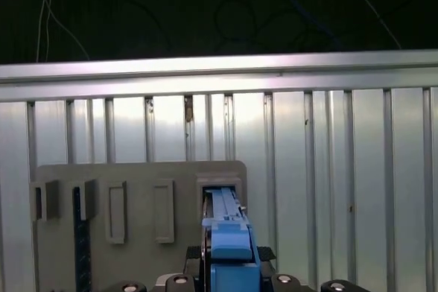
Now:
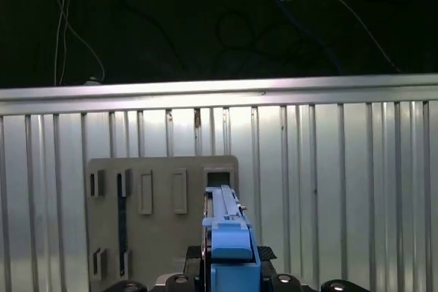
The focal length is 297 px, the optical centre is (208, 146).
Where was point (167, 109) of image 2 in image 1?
[146, 97]
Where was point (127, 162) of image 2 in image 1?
[91, 169]
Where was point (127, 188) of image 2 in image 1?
[90, 207]
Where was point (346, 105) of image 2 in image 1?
[394, 91]
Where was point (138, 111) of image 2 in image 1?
[107, 99]
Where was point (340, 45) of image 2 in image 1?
[350, 35]
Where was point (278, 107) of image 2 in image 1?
[300, 94]
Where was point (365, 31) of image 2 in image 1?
[377, 20]
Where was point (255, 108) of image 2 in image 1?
[269, 95]
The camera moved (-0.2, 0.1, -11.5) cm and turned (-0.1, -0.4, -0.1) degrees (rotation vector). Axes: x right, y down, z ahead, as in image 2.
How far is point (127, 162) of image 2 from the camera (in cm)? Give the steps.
Match in image 1: (91, 169)
Lens distortion: small
Without the rotation = (91, 169) rotated by (0.1, 0.4, 0.1) degrees = (93, 168)
Parallax in x = 93 - 127 = -34 px
Pixels from centre = 93 - 208 = -115 px
Depth = (focal length · move right - pixels from centre · move ahead) / parallax = (297 · (-0.2) - (-115) · (-11.5)) / (-34) = (-59.4 - 1322.5) / (-34) = -1381.9 / (-34) = 40.6 cm
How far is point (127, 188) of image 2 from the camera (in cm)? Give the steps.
Match in image 1: (90, 207)
Lens distortion: small
Without the rotation = (90, 207) rotated by (0.1, 0.4, 0.1) degrees = (92, 206)
Parallax in x = 92 - 127 = -35 px
Pixels from centre = 92 - 208 = -116 px
Depth = (focal length · move right - pixels from centre · move ahead) / parallax = (297 · (-0.2) - (-116) · (-11.5)) / (-35) = (-59.4 - 1334) / (-35) = -1393.4 / (-35) = 39.8 cm
